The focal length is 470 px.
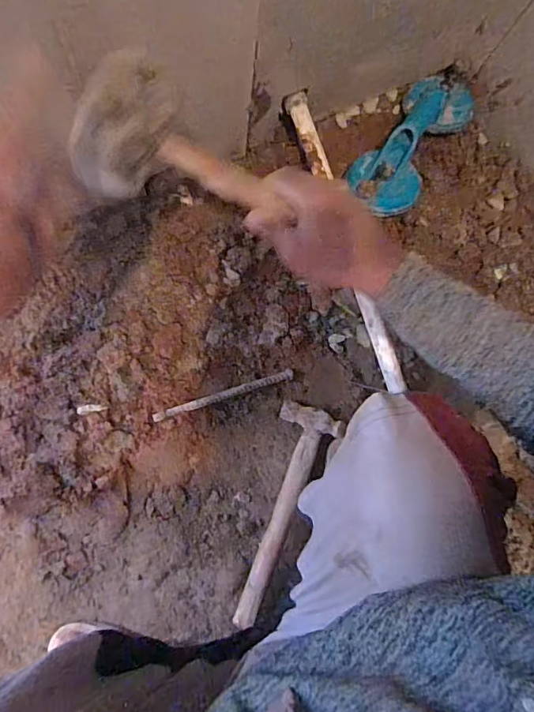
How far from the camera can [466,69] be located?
785 millimetres

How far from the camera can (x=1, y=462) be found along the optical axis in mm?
651

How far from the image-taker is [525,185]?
76.4cm

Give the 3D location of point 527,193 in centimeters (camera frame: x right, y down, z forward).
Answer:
(41.7, -26.0, 76.0)

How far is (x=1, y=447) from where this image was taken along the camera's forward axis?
65.0cm

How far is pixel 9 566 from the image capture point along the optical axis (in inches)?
26.00

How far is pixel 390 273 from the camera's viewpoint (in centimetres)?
39.7

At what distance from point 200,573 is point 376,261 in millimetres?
533

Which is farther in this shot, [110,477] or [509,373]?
[110,477]

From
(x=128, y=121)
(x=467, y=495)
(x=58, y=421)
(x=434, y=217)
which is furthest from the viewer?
(x=434, y=217)

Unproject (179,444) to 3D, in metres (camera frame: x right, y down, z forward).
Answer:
(-0.128, 0.129, 0.695)

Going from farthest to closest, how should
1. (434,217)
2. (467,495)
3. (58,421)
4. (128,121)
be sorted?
(434,217) → (58,421) → (128,121) → (467,495)

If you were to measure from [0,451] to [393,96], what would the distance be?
0.848 m

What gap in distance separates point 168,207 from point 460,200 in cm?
46.2

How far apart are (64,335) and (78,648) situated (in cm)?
41.2

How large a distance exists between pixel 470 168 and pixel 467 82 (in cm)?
14.9

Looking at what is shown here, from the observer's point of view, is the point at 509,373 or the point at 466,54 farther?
the point at 466,54

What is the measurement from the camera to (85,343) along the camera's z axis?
0.669m

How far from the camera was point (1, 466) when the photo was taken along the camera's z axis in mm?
652

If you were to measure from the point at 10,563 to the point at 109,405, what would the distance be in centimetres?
25.6

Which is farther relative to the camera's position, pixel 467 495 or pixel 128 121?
pixel 128 121

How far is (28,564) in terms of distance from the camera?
2.180ft

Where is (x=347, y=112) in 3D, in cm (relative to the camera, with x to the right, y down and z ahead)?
(13.8, -41.4, 80.6)
